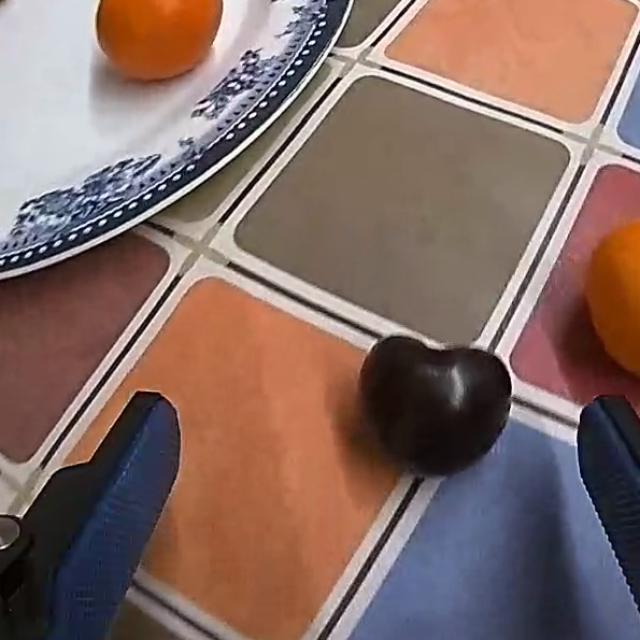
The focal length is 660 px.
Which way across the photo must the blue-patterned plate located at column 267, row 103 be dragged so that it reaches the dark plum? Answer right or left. Right.
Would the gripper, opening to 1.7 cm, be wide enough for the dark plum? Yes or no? No.
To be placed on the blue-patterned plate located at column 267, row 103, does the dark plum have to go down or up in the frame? Up.
